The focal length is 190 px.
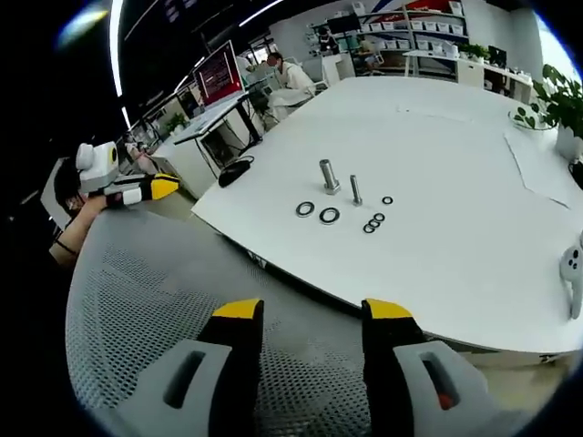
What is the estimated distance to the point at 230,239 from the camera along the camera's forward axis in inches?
15.89

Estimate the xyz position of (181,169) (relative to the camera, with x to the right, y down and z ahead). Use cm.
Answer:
(-155.4, -62.0, 206.0)

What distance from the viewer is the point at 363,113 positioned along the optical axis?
1.838ft

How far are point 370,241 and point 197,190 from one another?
2579 millimetres

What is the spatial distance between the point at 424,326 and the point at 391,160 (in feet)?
1.069

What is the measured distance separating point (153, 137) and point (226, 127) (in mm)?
2988

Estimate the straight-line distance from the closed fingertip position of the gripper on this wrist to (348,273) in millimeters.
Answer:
140

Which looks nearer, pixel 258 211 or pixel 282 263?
pixel 282 263

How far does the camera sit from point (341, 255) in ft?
0.912

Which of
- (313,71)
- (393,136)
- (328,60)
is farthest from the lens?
(328,60)

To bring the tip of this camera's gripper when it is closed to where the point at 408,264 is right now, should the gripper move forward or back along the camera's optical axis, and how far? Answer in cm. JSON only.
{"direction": "forward", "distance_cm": 10.3}

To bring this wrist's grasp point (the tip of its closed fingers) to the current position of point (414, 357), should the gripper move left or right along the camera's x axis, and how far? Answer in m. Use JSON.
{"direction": "right", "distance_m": 0.029}

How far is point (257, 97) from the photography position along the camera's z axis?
2724 mm

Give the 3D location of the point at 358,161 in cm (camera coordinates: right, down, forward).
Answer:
(12.3, -12.6, 40.3)

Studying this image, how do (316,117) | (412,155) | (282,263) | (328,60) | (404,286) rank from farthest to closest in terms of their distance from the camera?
1. (328,60)
2. (316,117)
3. (412,155)
4. (282,263)
5. (404,286)

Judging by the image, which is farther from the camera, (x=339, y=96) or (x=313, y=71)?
(x=313, y=71)

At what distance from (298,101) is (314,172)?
85.11 inches

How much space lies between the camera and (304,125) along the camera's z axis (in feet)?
2.067

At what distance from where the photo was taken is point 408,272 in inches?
8.79

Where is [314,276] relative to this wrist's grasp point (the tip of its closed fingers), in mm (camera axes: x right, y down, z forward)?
(6, 29, 143)

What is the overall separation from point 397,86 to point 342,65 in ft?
12.663

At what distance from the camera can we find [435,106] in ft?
1.557

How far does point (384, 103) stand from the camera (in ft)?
1.888

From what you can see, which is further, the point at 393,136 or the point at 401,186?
the point at 393,136

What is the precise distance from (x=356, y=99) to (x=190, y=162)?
2.214 meters

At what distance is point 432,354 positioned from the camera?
0.046m

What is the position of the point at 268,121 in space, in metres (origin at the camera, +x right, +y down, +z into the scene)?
(-0.570, -1.592, 2.853)
